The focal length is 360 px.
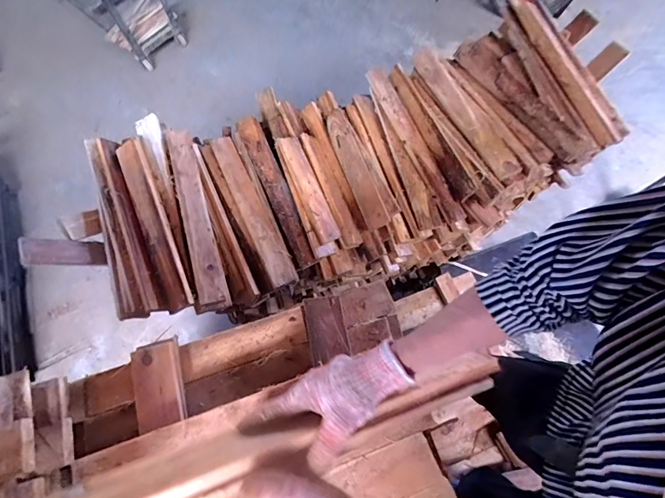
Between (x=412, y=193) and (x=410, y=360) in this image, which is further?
(x=412, y=193)

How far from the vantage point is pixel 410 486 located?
48.2 centimetres

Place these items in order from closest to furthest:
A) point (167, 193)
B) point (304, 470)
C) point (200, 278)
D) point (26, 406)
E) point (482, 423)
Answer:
point (304, 470), point (26, 406), point (200, 278), point (167, 193), point (482, 423)

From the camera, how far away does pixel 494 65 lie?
113.6cm

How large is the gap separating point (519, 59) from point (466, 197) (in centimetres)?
49.5

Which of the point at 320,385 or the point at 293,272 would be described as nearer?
the point at 320,385

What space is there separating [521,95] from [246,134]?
821 mm

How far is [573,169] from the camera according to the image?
0.989 meters

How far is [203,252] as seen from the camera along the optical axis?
0.911 metres

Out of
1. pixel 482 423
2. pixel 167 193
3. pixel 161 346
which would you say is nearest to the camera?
pixel 161 346

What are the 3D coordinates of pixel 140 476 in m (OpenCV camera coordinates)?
(-0.188, 0.222, 0.353)

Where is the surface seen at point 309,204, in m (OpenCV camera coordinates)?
(-0.063, -0.123, 0.987)

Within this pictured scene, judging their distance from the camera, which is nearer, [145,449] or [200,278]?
[145,449]

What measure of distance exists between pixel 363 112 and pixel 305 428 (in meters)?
1.005

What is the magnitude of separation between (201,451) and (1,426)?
0.927 ft

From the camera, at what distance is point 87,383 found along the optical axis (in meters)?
0.603

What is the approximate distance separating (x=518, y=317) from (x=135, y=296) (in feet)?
2.678

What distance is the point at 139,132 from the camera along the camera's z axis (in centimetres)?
105.4

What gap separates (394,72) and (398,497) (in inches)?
46.31

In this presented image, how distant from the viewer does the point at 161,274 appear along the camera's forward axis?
0.867 meters

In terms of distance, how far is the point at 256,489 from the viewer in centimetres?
33.8

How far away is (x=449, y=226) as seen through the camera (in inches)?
39.74

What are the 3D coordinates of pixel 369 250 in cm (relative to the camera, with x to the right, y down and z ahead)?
(10.6, 0.4, 102.0)
